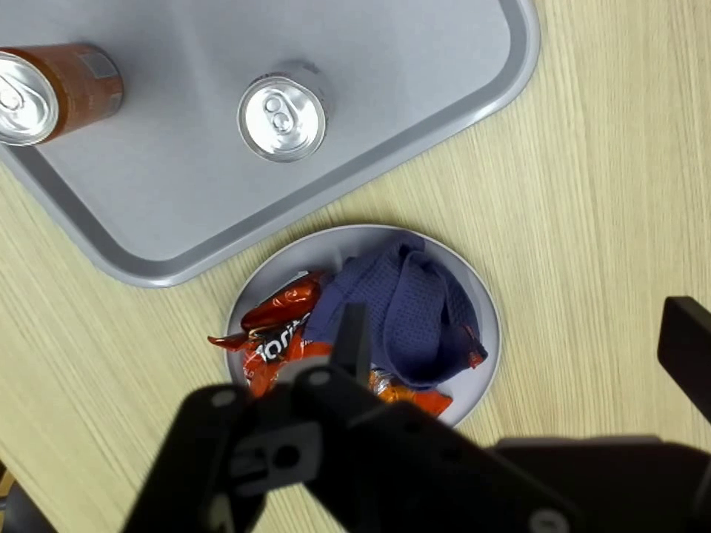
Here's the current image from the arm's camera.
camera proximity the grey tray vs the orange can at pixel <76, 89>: orange can
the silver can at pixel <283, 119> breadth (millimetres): 56
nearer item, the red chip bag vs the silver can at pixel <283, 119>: silver can
